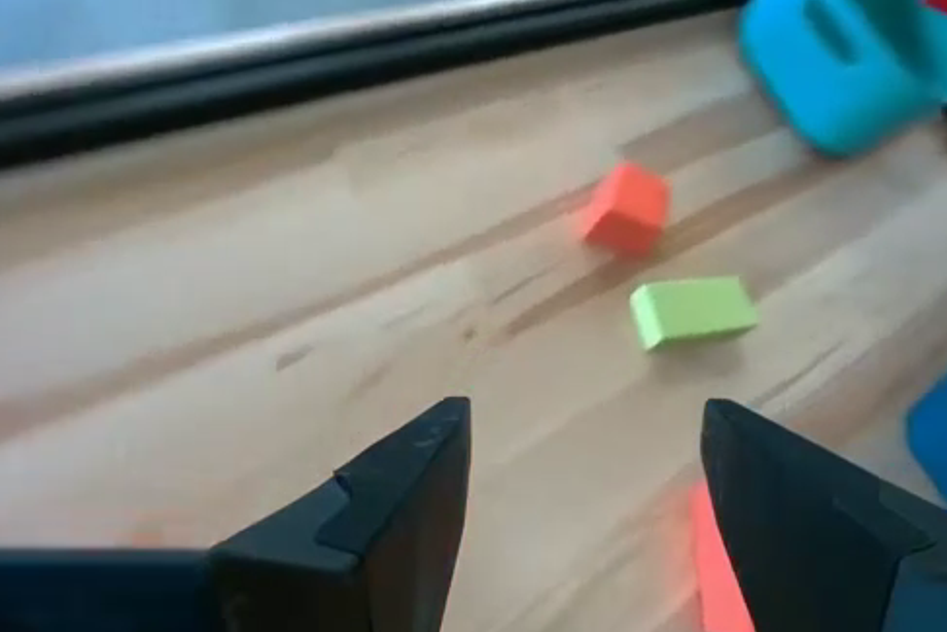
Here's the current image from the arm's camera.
**What's the left/right, up/down, in/out move that gets the jaws onto the orange block near (629, 207)?
(1) left 1 inch, up 0 inches, forward 8 inches
(2) right 1 inch, up 0 inches, forward 8 inches**
2

**how far left-right is the teal bin near (862, 59) relative to the hand
(1) left 7 inches
(2) right 7 inches**
2

**The green block near (695, 308): how far in front of the fingers, along the direction the hand points?
(1) 2 inches
(2) 8 inches
(3) 16 inches
(4) 4 inches**
2

**In the direction the fingers point, how far is the teal bin near (862, 59) ahead of the jaws?
(1) 11 inches
(2) 6 inches**
1

